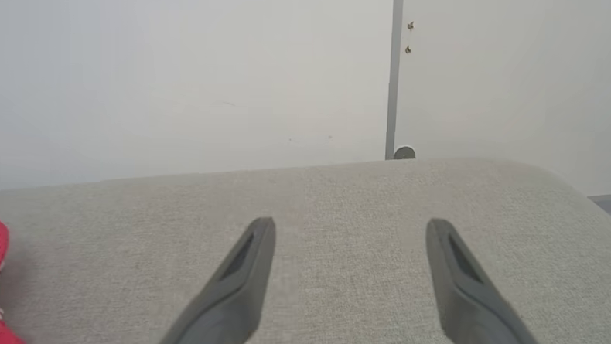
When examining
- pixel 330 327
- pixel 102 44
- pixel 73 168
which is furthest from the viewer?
pixel 73 168

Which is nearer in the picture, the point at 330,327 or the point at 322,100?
the point at 330,327

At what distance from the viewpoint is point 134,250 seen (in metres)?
0.320

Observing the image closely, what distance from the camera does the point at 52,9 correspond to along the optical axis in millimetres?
516

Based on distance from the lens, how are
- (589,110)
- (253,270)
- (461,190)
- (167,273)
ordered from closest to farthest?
(253,270), (167,273), (461,190), (589,110)

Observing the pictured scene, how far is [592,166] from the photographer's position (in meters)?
0.824

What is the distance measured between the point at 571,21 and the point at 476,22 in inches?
7.64

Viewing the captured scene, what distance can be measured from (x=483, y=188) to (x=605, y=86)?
0.570m

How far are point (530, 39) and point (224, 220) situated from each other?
2.105 ft

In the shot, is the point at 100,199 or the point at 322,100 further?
the point at 322,100

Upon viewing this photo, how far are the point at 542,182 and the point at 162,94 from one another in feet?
1.730

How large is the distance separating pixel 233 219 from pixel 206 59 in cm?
30.9

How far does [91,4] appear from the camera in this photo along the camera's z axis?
0.517m

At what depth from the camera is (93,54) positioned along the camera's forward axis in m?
0.550

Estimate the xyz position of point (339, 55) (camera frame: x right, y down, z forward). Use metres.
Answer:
(0.052, -0.179, 0.583)

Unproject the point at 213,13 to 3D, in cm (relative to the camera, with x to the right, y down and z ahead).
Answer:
(-12.5, -21.8, 53.8)

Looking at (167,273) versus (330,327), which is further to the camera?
(167,273)

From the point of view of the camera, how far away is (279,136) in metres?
0.639

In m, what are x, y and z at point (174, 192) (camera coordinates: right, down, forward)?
(-0.132, 0.021, 0.409)

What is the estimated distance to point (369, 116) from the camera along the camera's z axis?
63.6 centimetres

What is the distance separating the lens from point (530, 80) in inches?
27.54

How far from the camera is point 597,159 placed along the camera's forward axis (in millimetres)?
814

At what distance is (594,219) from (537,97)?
0.453 metres
